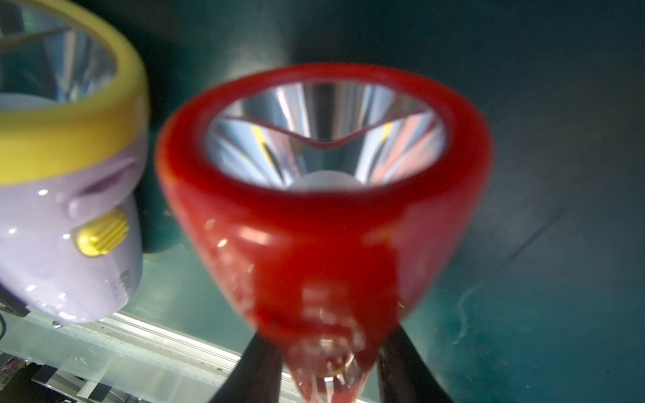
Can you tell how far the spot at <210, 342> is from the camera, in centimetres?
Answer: 19.0
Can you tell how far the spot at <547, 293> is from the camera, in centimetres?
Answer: 8.8
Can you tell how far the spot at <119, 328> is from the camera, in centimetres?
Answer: 21.4
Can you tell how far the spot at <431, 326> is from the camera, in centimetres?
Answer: 11.5
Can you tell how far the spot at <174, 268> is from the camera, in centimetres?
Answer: 12.8
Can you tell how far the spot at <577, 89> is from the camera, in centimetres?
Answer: 5.0
